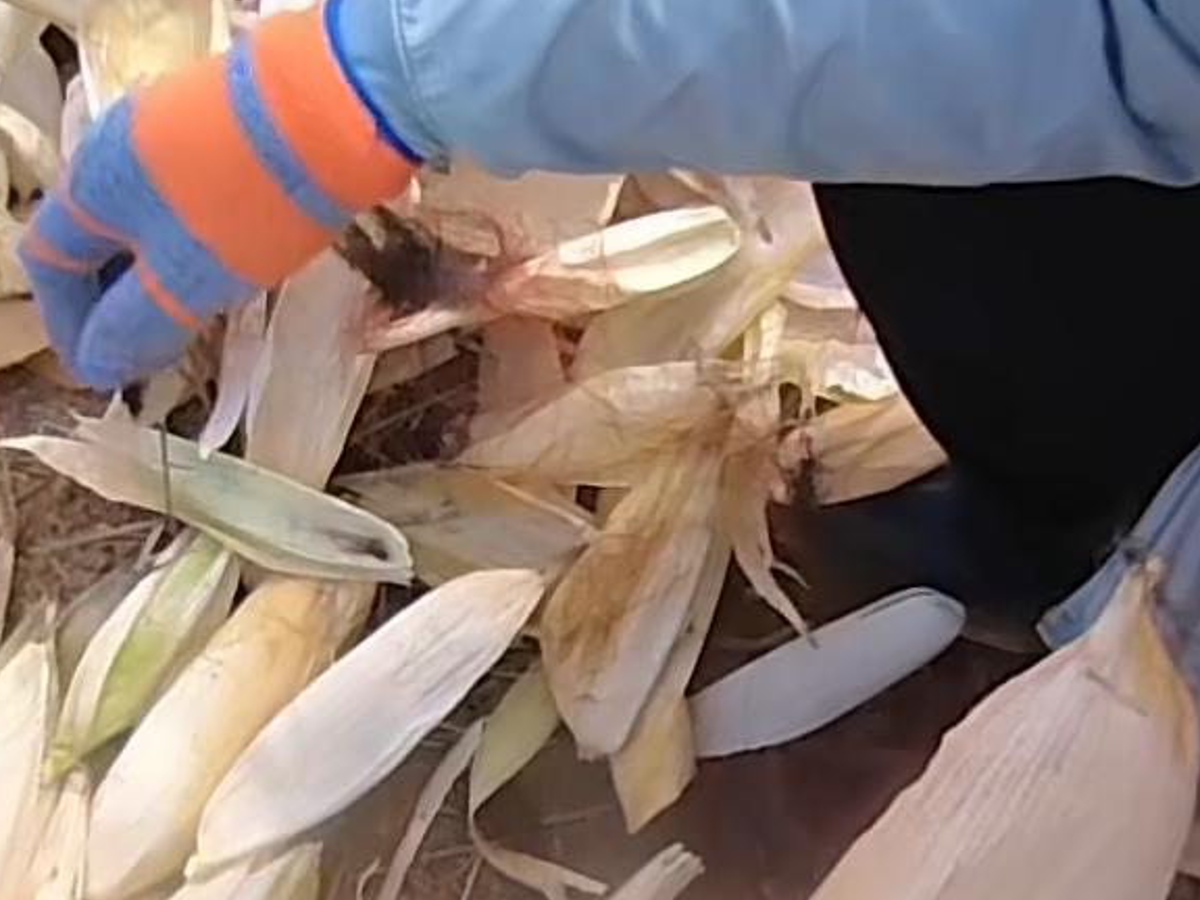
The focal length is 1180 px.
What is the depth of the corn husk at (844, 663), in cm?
71.1
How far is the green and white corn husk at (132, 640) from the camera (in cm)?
69.0
